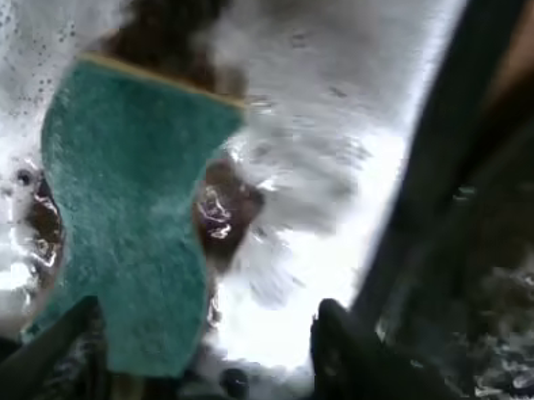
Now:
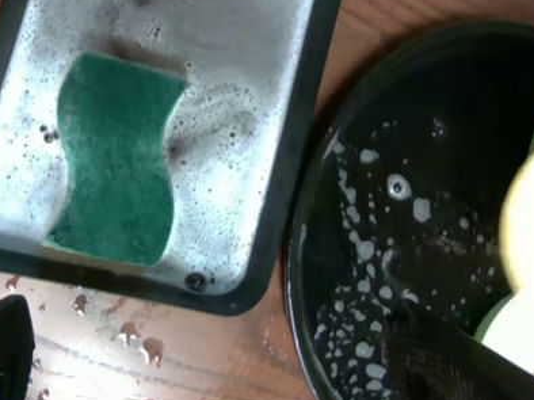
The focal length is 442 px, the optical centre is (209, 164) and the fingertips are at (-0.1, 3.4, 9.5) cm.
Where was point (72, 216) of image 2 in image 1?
[61, 304]
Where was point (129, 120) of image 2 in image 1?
[146, 173]
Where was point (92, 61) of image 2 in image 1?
[96, 74]
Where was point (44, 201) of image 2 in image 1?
[24, 276]
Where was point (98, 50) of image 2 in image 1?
[106, 53]
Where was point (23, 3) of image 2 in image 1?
out of view
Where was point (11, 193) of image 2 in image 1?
out of view
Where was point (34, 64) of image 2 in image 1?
[13, 66]
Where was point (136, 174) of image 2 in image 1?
[153, 250]
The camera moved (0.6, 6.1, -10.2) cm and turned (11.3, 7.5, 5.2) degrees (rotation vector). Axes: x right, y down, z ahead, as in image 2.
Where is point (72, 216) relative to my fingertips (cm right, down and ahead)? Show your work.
In image 1: (61, 304)
Lens distortion: small
Without the rotation = (61, 304) rotated by (-11.3, -7.5, -5.2) degrees = (-5, 438)
Disparity in y = 438 − 216 = 222 px
Pixels from centre = 438 − 164 = 274 px
Depth = (focal length × move down − pixels from centre × move ahead) / disparity = (442 × 6.1 − 274 × (-10.2)) / 222 = (2696.2 − (-2794.8)) / 222 = 5491 / 222 = 24.7 cm
Right of the camera = (x − centre x) × depth / focal length = (72 − 209) × 24.7 / 442 = -7.7 cm
Down from the camera = (y − centre y) × depth / focal length = (216 − 164) × 24.7 / 442 = 2.9 cm
Offset = (right, down, depth) − fingertips = (-7.7, 2.9, 24.7) − (-0.1, 3.4, 9.5) = (-7.6, -0.5, 15.2) cm
Between the fingers? no
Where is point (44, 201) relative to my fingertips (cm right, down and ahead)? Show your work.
In image 1: (24, 276)
Lens distortion: small
Without the rotation = (24, 276) rotated by (-11.3, -7.5, -5.2) degrees = (-50, 409)
Disparity in y = 409 − 201 = 208 px
Pixels from centre = 409 − 164 = 245 px
Depth = (focal length × move down − pixels from centre × move ahead) / disparity = (442 × 6.1 − 245 × (-10.2)) / 208 = (2696.2 − (-2499)) / 208 = 5195.2 / 208 = 25.0 cm
Right of the camera = (x − centre x) × depth / focal length = (44 − 209) × 25.0 / 442 = -9.3 cm
Down from the camera = (y − centre y) × depth / focal length = (201 − 164) × 25.0 / 442 = 2.1 cm
Offset = (right, down, depth) − fingertips = (-9.3, 2.1, 25.0) − (-0.1, 3.4, 9.5) = (-9.2, -1.3, 15.5) cm
Between the fingers? no
